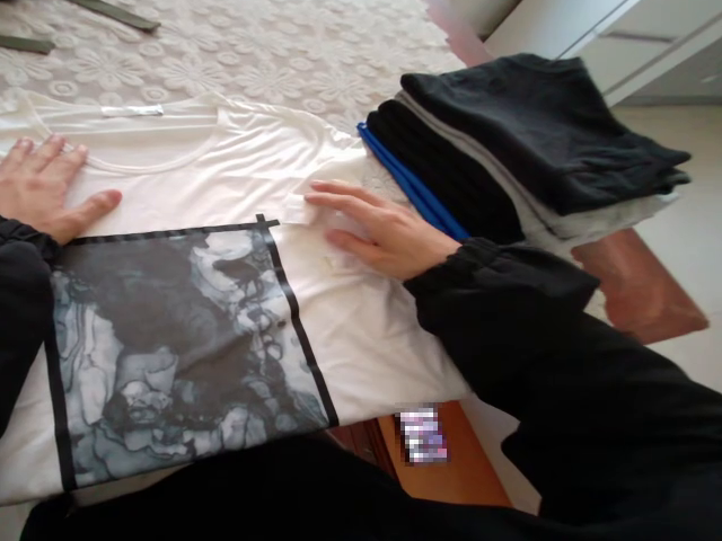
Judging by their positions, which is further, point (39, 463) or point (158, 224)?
point (158, 224)

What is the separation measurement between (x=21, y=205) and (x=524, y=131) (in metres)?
0.473

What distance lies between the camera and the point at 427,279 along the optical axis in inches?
13.16

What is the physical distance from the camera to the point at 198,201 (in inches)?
13.11

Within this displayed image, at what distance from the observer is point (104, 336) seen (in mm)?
236

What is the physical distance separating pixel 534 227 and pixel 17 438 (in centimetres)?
50.9

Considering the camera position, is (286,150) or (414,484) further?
(414,484)

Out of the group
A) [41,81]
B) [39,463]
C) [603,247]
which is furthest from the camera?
[603,247]

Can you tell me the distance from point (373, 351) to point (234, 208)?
23.1cm

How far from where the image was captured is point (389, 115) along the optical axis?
0.462m

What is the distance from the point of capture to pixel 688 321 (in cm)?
58.0

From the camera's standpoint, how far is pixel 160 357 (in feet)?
0.815

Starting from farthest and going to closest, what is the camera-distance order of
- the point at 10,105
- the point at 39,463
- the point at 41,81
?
1. the point at 41,81
2. the point at 10,105
3. the point at 39,463

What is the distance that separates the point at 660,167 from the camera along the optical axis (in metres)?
0.447

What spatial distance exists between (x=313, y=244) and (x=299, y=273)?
0.152 ft

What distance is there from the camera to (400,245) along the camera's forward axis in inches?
12.74

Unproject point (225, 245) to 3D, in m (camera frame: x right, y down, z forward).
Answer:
(-0.128, -0.033, 0.323)

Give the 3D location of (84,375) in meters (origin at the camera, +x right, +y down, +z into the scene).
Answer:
(-0.208, 0.108, 0.217)

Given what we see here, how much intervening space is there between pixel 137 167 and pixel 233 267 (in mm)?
174

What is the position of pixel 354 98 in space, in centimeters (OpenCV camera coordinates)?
(-1.5, -30.2, 51.3)

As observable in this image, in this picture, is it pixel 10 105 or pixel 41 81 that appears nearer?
pixel 10 105

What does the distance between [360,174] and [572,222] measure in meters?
0.212

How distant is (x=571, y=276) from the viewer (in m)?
0.333
